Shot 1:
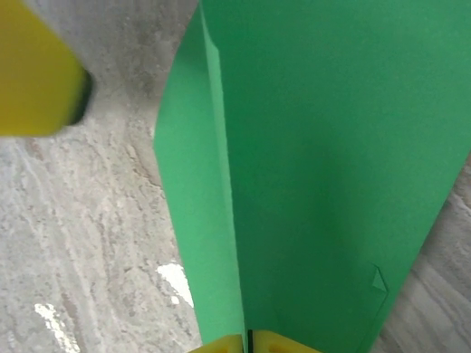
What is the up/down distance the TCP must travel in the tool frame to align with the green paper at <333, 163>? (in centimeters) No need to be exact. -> To line the gripper up with the green paper at <333, 163> in its own frame, it must move 4 cm up.
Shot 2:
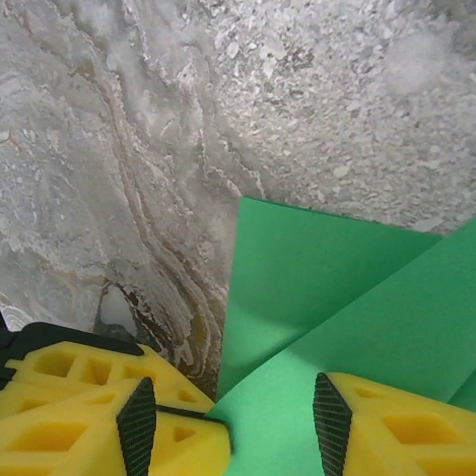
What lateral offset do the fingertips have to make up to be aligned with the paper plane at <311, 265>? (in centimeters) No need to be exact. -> The TCP must translate sideways to align with the paper plane at <311, 265>, by 2 cm right.
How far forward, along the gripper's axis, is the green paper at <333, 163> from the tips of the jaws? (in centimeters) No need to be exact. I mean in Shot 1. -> The axial distance from the jaws to the green paper at <333, 163> is 3 cm.
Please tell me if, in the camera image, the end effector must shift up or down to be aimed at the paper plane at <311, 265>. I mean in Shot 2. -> In image space, the end effector points at the paper plane at <311, 265> after moving up.
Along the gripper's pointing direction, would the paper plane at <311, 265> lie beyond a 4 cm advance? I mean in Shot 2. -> no
